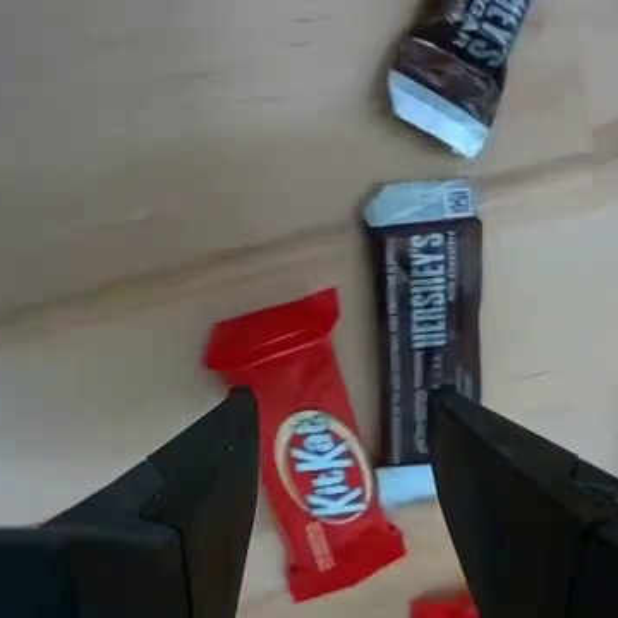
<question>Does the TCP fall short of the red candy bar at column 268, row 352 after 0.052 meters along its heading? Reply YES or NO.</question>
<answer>NO.</answer>
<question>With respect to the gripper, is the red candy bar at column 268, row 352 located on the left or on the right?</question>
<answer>left</answer>
